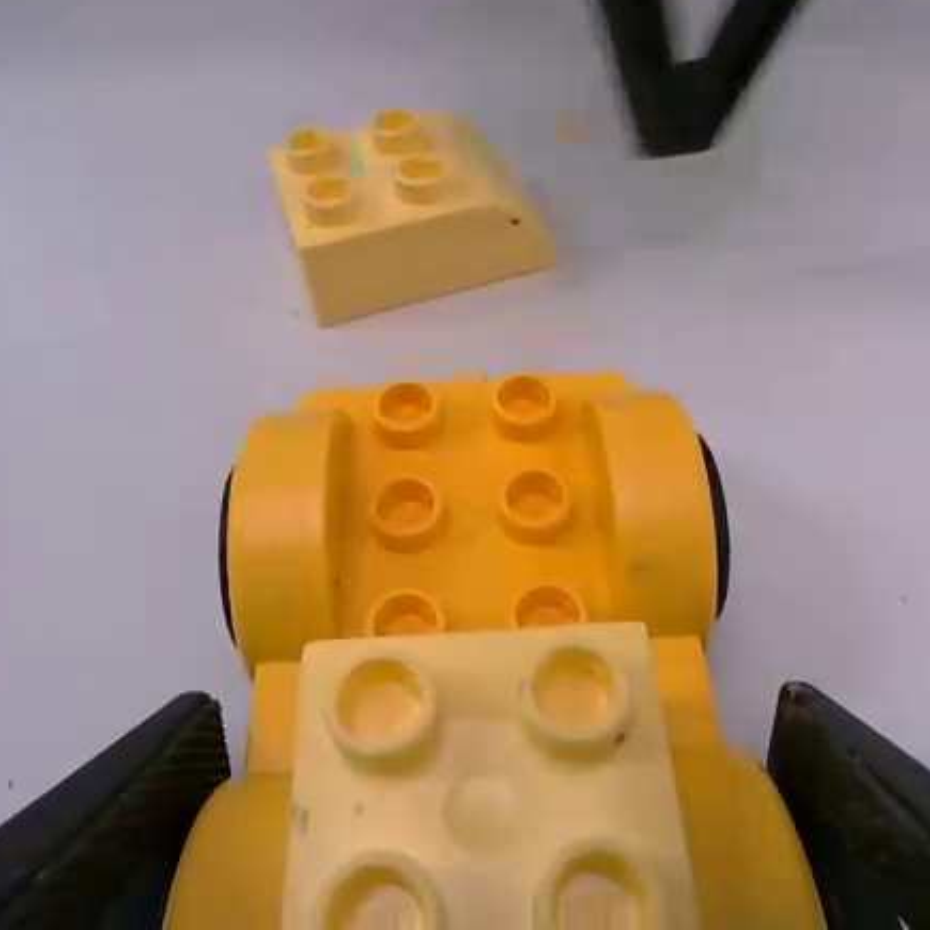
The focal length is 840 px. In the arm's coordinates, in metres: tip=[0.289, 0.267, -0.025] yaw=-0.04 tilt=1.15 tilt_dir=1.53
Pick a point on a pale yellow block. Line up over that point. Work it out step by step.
Pale yellow block: pixel (484, 813)
Spot straight below the gripper: (496, 734)
Gap right in the image ≈ 0.000 m
Gap up in the image ≈ -0.015 m
Image right, in the arm's axes = (cos(yaw), sin(yaw)) = (cos(-0.04), sin(-0.04)) = (0.999, -0.040)
Image up, in the arm's axes = (-sin(yaw), cos(yaw)) = (0.040, 0.999)
Move = gap right × image right + gap up × image up = 0.000 × (0.999, -0.040) + (-0.015) × (0.040, 0.999) = (-0.001, -0.015) m
New position = tip + move = (0.289, 0.267) + (-0.001, -0.015) = (0.288, 0.252) m
Distance to move = √((-0.001)² + (-0.015)²) = 0.015 m
Lined up already (within 0.02 m)? 0.015 < 0.02, so yes
